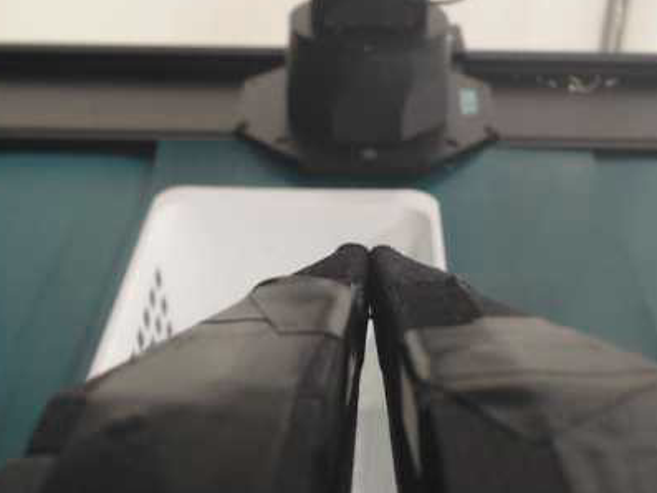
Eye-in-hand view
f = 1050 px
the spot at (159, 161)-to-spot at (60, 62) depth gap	16.9 centimeters
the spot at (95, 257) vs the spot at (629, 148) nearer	the spot at (95, 257)
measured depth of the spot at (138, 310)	47.2 centimeters
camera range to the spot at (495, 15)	130.9 centimeters
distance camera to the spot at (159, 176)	76.2 centimeters
